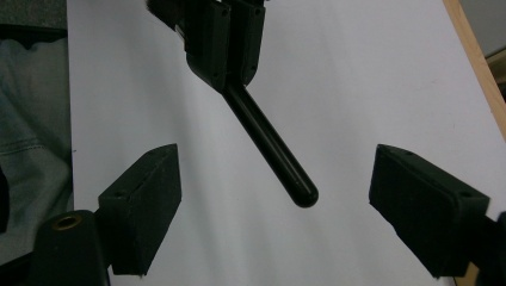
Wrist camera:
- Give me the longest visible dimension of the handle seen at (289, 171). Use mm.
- About 72 millimetres
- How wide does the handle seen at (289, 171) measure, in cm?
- About 1.1 centimetres
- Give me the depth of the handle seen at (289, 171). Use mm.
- About 112 millimetres
